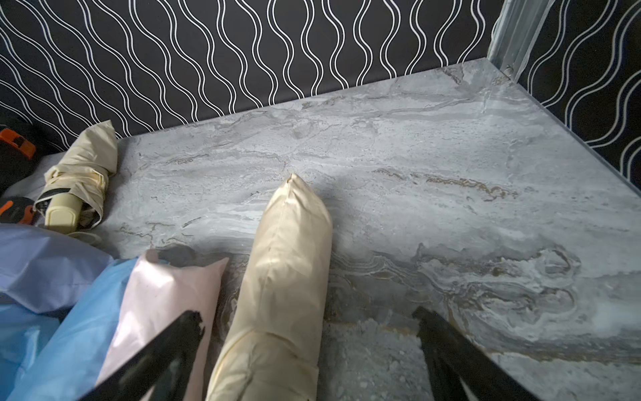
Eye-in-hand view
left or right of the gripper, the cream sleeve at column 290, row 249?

left

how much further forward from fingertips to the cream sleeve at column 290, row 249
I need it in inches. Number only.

2.3

